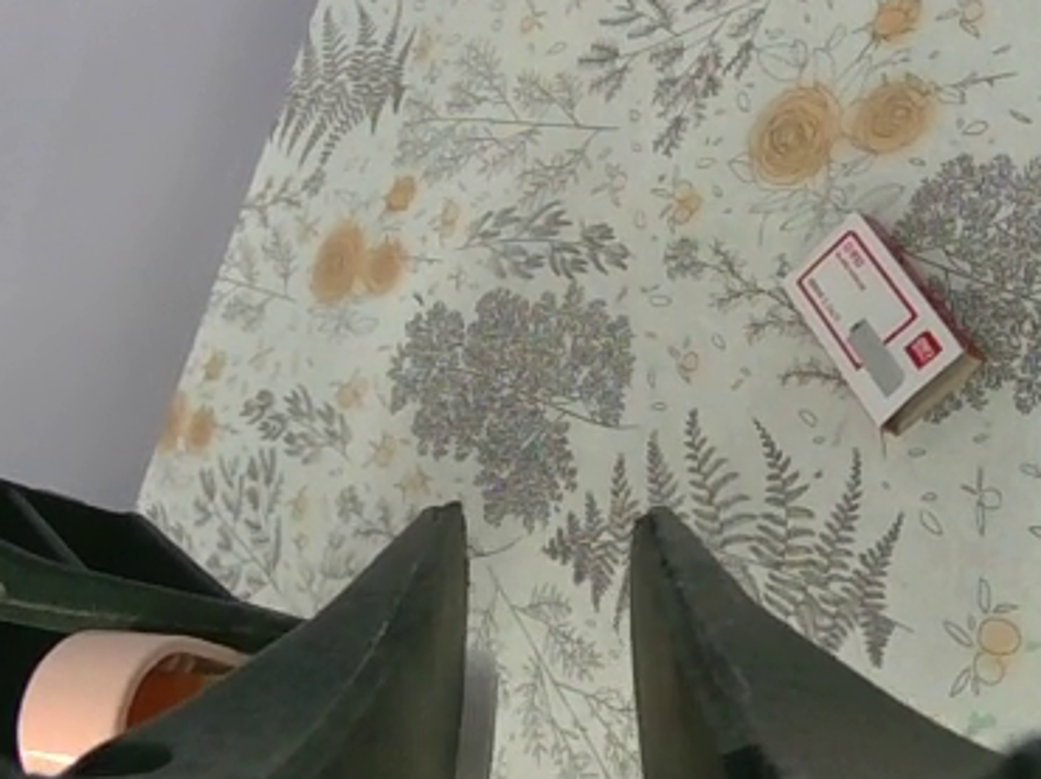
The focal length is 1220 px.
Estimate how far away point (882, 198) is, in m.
0.424
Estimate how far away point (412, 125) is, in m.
0.630
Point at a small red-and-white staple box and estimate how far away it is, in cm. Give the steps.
Position in the image: (884, 327)
Edge pixels: (833, 359), (923, 287)
Apparent span = sqrt((923 - 833)^2 + (359 - 287)^2) = 115 px
True span ≈ 3.7 cm
Depth = focal length * true span / apparent span = 1220 * 3.7 / 115 = 39.3 cm
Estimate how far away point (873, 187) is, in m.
0.427
